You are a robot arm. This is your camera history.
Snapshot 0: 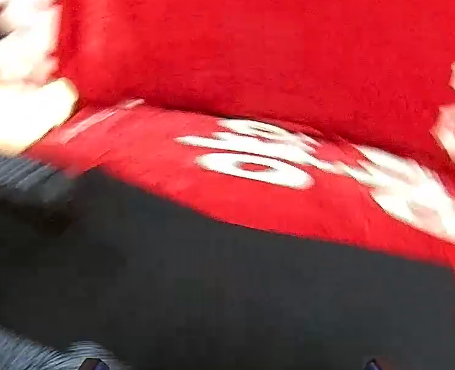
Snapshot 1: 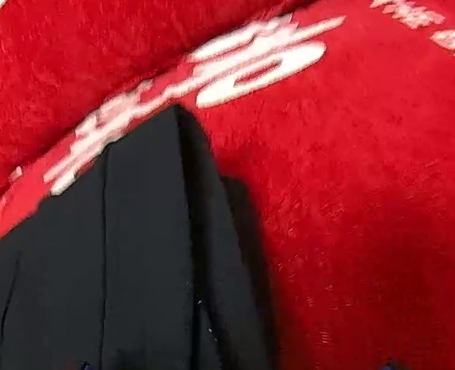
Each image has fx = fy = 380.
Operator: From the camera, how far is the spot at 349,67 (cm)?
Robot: 26.4 centimeters
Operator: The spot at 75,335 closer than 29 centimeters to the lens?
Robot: yes
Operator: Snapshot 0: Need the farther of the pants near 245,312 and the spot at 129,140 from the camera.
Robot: the spot at 129,140
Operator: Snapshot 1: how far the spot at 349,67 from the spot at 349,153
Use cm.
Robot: 9.9 centimeters
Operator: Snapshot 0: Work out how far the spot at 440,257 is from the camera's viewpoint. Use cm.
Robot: 31.8 centimeters
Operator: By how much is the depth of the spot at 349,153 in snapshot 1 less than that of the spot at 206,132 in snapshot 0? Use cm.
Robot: 31.1 centimeters
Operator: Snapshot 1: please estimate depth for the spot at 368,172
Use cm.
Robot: 18.5 centimeters
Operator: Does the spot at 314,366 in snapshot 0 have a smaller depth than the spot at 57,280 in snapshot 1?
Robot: no
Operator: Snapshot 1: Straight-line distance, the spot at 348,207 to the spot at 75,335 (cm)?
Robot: 13.7 centimeters
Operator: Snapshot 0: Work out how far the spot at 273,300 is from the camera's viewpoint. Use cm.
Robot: 22.9 centimeters
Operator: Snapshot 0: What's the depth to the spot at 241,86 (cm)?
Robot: 51.9 centimeters
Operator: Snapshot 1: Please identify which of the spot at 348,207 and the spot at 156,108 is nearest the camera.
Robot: the spot at 348,207
